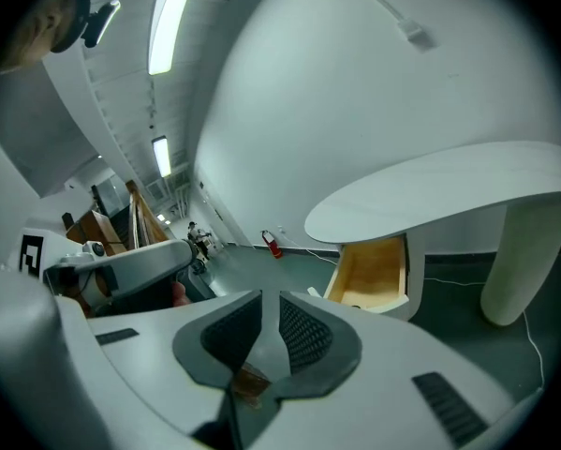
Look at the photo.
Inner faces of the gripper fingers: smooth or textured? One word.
textured
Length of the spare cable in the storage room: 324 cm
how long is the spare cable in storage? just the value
324 cm
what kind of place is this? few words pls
indoor room with white walls
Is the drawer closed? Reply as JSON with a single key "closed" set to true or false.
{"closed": false}
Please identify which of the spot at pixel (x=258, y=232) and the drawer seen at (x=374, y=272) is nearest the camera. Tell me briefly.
The drawer seen at (x=374, y=272), I think.
